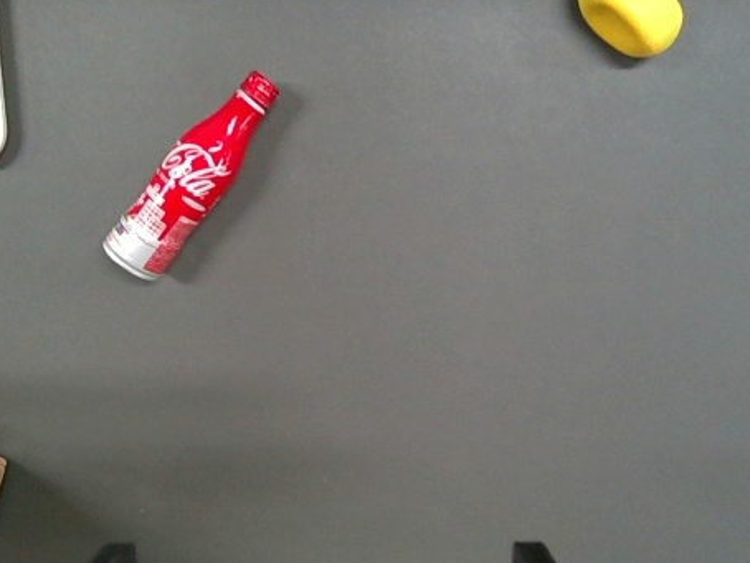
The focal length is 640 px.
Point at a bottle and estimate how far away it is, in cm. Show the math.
Position in the image: (194, 177)
Endpoints: (125, 267), (266, 80)
Size in pixels = sqrt((266 - 125)^2 + (267 - 80)^2) = 234 px
Physical size: about 18.4 cm
Depth = focal length * physical size / size in pixels = 640 * 18.4 / 234 = 50.3 cm
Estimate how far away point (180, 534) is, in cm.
61.4
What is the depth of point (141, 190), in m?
0.543
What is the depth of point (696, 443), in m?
0.588
